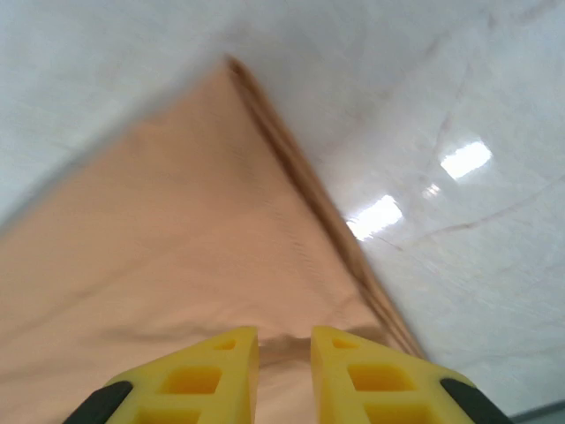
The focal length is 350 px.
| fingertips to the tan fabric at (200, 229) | 7.3 cm |
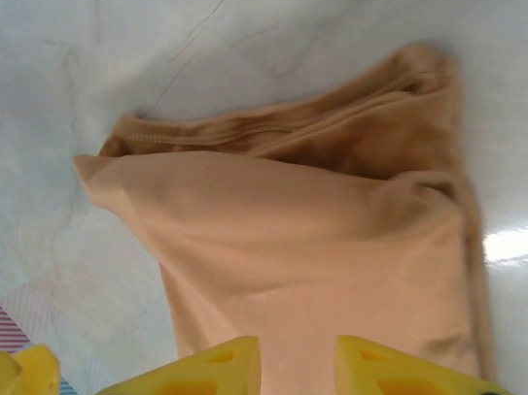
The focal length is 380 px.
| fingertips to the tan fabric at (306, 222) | 5.5 cm |
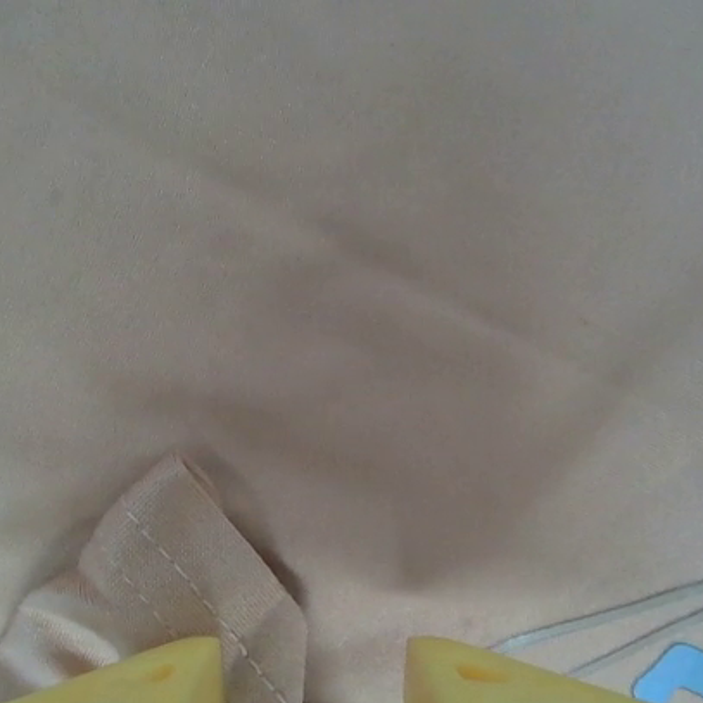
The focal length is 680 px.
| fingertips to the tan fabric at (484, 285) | 5.8 cm |
